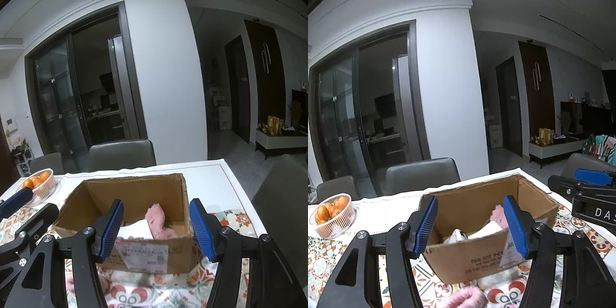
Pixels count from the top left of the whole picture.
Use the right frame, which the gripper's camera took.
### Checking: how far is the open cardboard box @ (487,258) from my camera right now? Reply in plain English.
The open cardboard box @ (487,258) is at a depth of 18.7 centimeters.

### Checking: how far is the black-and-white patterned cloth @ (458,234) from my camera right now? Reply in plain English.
The black-and-white patterned cloth @ (458,234) is at a depth of 26.3 centimeters.

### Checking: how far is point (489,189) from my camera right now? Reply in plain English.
Point (489,189) is at a depth of 31.6 centimeters.

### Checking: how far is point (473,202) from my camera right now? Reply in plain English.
Point (473,202) is at a depth of 31.7 centimeters.

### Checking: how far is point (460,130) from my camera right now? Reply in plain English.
Point (460,130) is at a depth of 140.4 centimeters.

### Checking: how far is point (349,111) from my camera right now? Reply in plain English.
Point (349,111) is at a depth of 122.0 centimeters.

